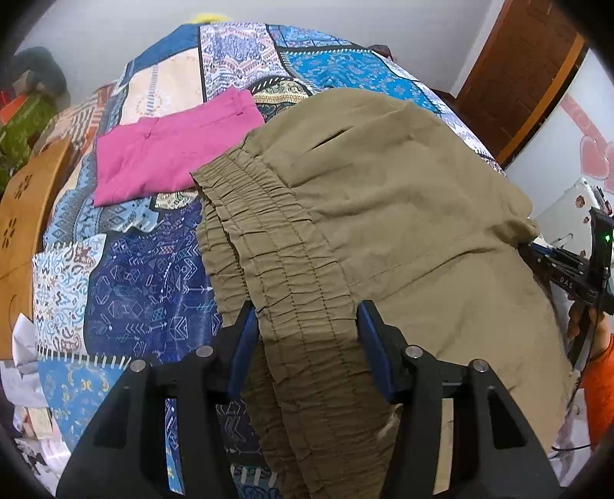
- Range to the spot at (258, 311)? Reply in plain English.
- Looks like 4.2 inches.
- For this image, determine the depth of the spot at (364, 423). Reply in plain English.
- Its depth is about 3.3 inches.
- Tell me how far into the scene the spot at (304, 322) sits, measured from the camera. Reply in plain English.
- 4.2 inches, roughly.
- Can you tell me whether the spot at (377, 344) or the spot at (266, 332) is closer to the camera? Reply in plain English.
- The spot at (377, 344) is closer.
